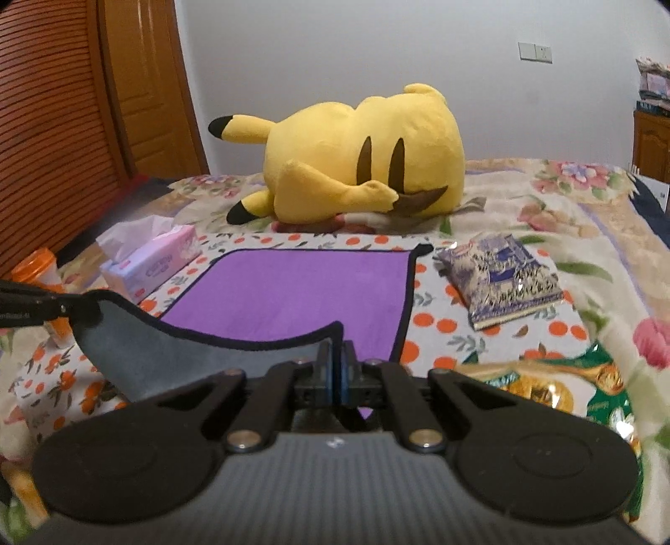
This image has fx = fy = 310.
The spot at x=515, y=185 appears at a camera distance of 60.0 cm.
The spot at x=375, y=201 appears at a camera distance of 47.3 cm.
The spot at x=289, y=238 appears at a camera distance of 49.9 cm.
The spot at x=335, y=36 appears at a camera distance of 123.2 cm.
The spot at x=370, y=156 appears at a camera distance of 48.8 cm.
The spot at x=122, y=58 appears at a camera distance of 105.5 cm.
